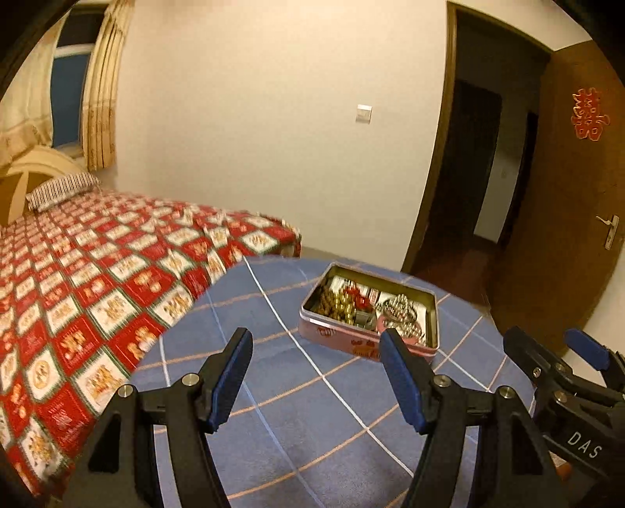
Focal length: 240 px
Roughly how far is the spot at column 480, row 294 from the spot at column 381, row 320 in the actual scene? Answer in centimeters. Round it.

Roughly 177 centimeters

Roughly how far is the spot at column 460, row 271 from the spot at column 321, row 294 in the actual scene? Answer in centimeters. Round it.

Roughly 203 centimeters

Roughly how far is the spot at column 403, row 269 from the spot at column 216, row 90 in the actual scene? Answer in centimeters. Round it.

Roughly 187 centimeters

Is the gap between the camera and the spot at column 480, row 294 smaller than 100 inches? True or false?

True

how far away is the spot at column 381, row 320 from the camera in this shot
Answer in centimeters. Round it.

Roughly 37 centimeters

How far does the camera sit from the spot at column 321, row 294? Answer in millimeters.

Roughly 392 millimeters

